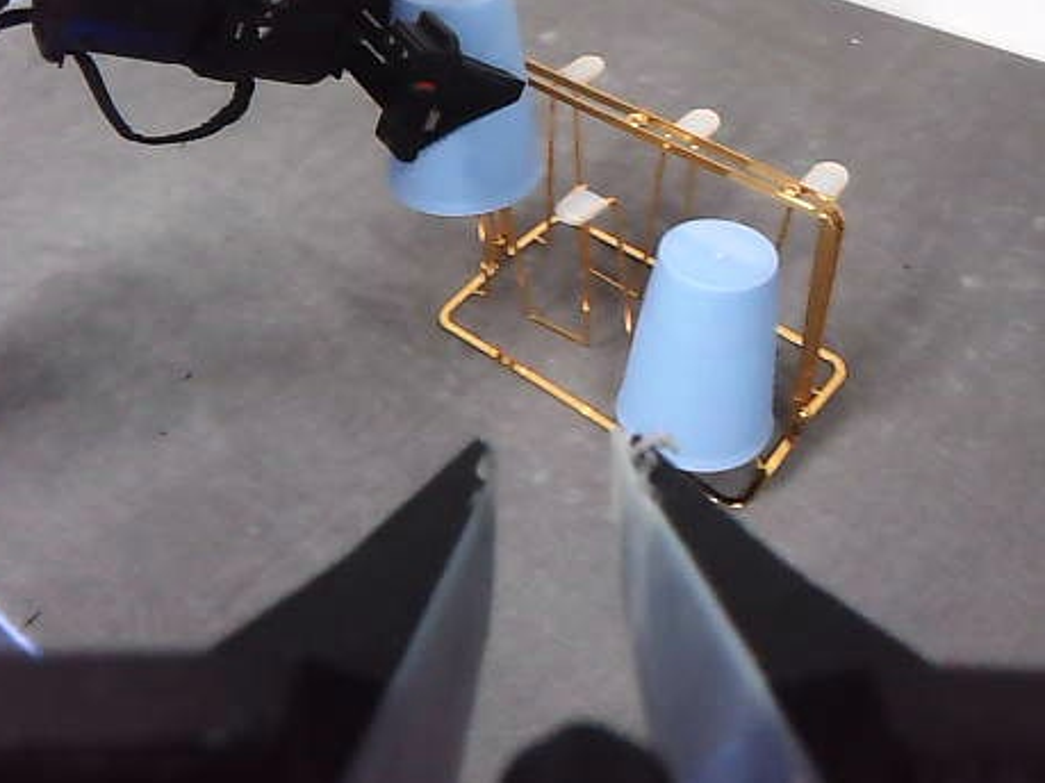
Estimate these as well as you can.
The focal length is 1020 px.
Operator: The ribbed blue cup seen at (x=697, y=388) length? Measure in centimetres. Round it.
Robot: 12
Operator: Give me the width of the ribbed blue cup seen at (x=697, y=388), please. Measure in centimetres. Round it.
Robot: 7
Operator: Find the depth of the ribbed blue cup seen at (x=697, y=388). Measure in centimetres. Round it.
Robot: 48
